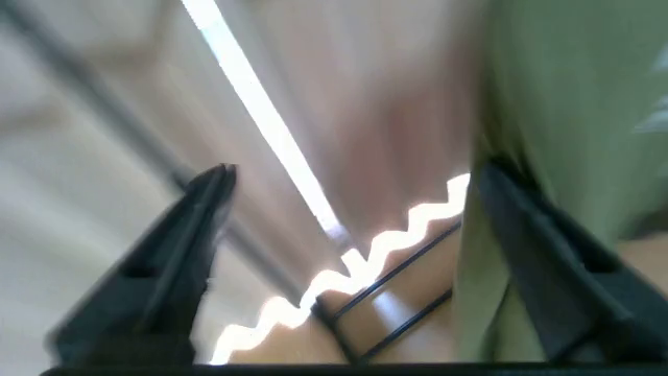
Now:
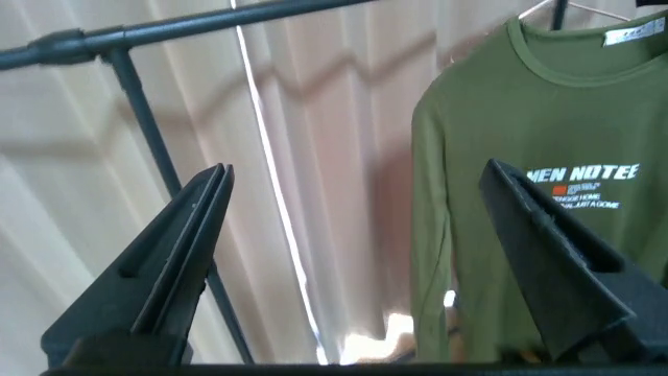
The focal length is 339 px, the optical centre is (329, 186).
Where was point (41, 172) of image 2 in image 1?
out of view
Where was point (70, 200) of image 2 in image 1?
[45, 173]
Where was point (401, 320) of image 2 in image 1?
[426, 209]
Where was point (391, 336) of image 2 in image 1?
[419, 226]
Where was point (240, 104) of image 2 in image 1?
[184, 18]
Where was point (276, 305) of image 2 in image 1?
[296, 223]
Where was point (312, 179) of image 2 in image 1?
[297, 87]
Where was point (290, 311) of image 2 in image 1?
[312, 226]
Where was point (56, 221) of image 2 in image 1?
[43, 197]
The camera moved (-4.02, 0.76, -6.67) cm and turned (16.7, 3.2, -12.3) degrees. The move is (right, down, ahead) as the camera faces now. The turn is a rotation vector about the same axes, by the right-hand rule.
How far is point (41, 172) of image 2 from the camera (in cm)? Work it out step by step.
In image 1: out of view, so can't triangulate
Depth ~ 52.5 cm
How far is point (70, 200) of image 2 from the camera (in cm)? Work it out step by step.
In image 1: (45, 173)
Lens distortion: small
With the camera's turn undone = (45, 173) rotated by (-16.7, -3.2, 12.3) degrees = (9, 208)
Disparity in x = 9 - 70 = -61 px
Pixels from centre = 9 - 329 = -320 px
Depth = (focal length * move right - pixels from centre * move ahead) / disparity = (339 * (-4.02) - (-320) * (-6.67)) / (-61) = (-1362.78 - 2134.4) / (-61) = -3497.18 / (-61) = 57.3 cm
